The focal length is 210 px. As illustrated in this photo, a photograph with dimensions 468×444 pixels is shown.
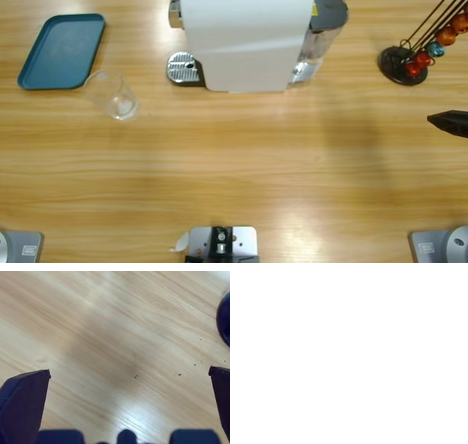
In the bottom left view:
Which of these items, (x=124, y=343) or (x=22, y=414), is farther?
(x=124, y=343)

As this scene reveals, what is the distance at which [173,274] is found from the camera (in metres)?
0.332

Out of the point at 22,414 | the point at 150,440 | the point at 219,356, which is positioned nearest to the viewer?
the point at 22,414

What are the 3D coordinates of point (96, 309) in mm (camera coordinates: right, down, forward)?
(-28, -70, 320)

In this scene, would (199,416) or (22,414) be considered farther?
(199,416)

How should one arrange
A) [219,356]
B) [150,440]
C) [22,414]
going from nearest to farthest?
1. [22,414]
2. [150,440]
3. [219,356]

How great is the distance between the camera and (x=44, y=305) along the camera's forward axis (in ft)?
1.045

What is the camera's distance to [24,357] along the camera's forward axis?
304 mm

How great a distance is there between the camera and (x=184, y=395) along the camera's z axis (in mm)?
301

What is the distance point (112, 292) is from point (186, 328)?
0.124 metres

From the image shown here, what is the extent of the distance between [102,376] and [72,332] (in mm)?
77

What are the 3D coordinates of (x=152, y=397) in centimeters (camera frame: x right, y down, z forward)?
(5.5, 5.8, 29.9)

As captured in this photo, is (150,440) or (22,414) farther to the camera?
(150,440)

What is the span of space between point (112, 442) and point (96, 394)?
0.236 ft

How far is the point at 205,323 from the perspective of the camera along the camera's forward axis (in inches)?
12.60

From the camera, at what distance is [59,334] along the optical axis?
31.2 cm

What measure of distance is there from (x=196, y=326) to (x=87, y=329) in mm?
164

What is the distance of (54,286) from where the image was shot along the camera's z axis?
1.063 ft

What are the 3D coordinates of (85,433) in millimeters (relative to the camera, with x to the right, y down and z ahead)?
(-42, 107, 288)

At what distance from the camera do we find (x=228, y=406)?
9.5 cm

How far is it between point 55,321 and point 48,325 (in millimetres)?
11

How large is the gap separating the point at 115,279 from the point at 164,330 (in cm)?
10.6

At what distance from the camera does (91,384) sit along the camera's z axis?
0.985 feet
